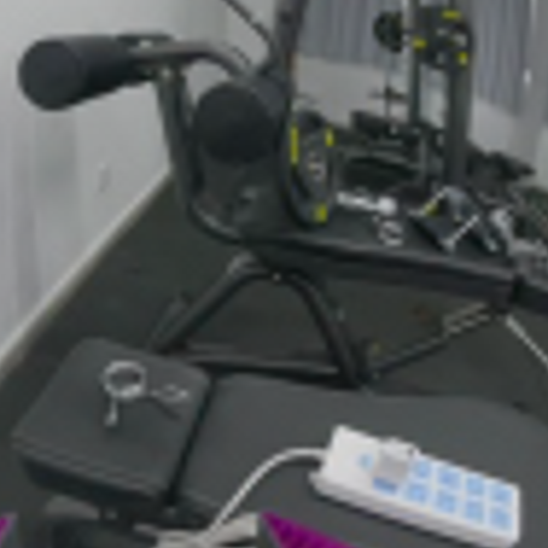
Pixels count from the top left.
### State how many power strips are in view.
One power strip

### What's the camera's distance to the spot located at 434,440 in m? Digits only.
0.71

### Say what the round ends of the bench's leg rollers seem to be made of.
They seem to be made of black foam.

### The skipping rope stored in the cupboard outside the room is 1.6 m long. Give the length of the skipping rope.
The skipping rope is 1.6 m long.

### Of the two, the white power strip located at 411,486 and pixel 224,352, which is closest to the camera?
white power strip located at 411,486

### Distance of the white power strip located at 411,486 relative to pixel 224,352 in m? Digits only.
0.92

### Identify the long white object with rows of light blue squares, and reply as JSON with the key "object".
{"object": "power strip"}

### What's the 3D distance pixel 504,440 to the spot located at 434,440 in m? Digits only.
0.14

